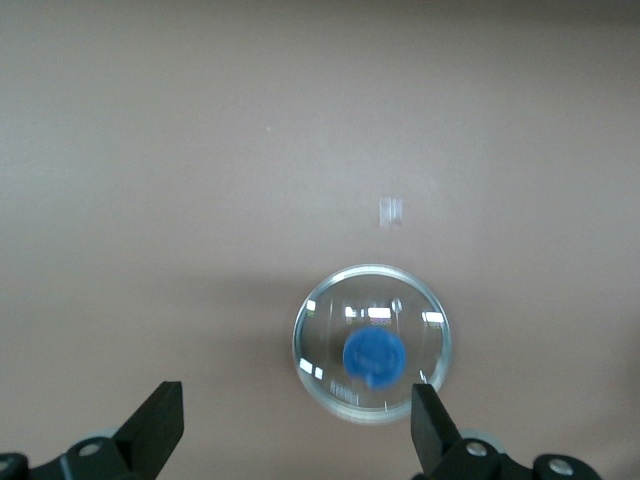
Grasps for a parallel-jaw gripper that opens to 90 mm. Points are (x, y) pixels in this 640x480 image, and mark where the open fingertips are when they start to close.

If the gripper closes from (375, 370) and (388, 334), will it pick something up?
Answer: No

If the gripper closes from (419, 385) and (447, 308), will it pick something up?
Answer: No

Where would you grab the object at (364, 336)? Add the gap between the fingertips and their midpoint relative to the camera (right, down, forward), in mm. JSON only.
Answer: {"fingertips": [[333, 358], [410, 338]], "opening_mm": 83, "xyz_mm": [51, 109, 406]}

